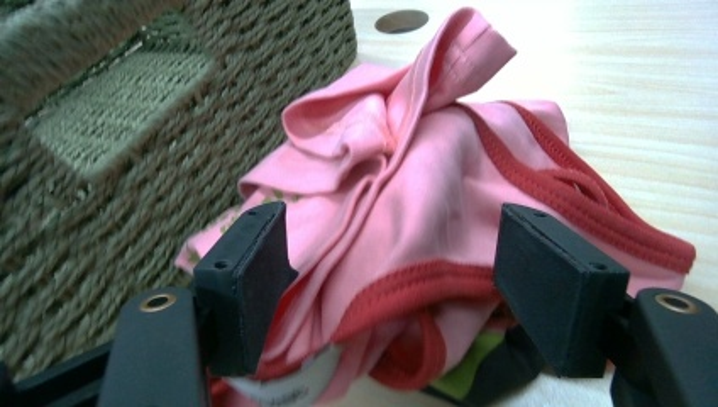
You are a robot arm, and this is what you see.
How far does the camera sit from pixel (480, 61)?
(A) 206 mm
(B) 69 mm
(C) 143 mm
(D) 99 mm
(C) 143 mm
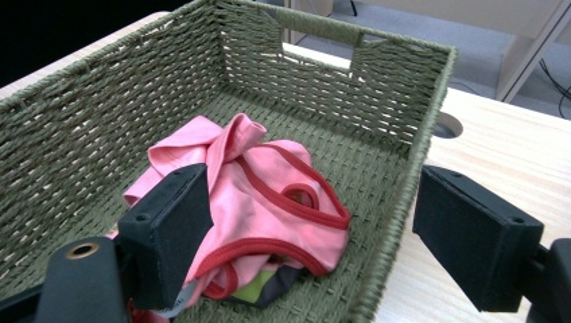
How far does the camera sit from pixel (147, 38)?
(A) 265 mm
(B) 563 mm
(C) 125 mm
(A) 265 mm
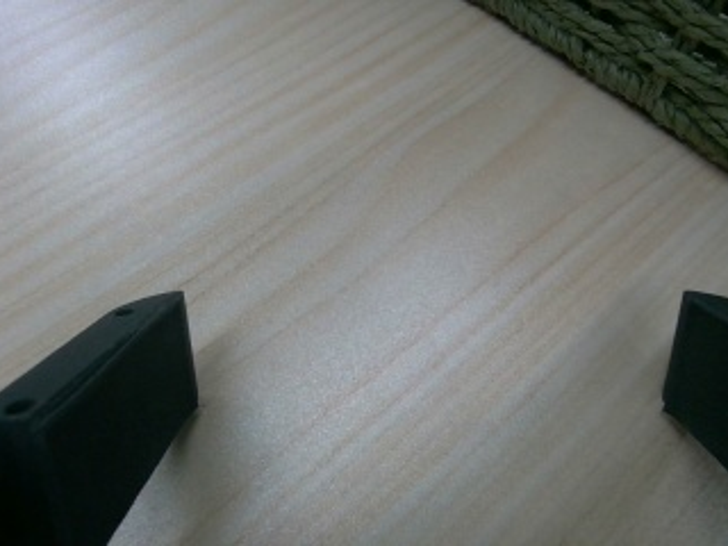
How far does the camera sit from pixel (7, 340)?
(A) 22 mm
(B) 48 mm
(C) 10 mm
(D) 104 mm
(D) 104 mm
